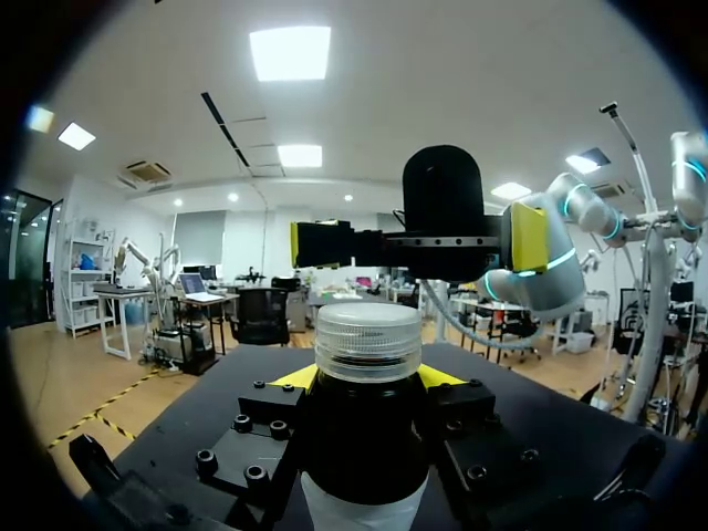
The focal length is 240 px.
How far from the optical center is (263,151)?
7.775 feet

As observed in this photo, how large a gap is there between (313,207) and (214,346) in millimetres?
3179

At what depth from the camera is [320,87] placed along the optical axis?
144.2 centimetres

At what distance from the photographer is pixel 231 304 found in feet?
11.197

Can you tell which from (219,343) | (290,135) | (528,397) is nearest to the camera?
(528,397)

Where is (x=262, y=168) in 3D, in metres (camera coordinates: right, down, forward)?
(-1.375, -1.458, 2.827)

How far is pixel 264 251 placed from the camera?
4.358 m

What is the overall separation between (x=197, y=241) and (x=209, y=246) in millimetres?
349

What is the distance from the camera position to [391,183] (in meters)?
3.481

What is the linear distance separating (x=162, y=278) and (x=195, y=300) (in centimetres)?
83.6

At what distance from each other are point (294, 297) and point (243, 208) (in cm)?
221.0

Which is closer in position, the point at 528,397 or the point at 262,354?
the point at 528,397

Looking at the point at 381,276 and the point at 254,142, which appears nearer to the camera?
the point at 254,142

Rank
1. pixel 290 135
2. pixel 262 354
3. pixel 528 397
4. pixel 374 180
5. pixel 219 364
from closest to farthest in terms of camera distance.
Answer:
pixel 528 397 < pixel 219 364 < pixel 262 354 < pixel 290 135 < pixel 374 180

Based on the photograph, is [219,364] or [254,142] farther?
[254,142]

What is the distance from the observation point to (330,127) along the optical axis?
2051 millimetres

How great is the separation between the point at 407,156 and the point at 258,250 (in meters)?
3.281

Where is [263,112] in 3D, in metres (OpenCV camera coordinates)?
(-0.908, -1.498, 1.661)

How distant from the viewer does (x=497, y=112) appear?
1531mm

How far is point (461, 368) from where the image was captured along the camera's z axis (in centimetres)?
50.2

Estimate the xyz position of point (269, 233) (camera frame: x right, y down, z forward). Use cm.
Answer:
(-183.9, -78.9, 438.7)

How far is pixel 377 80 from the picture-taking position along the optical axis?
136.8cm

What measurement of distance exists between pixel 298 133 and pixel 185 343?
244.4 centimetres
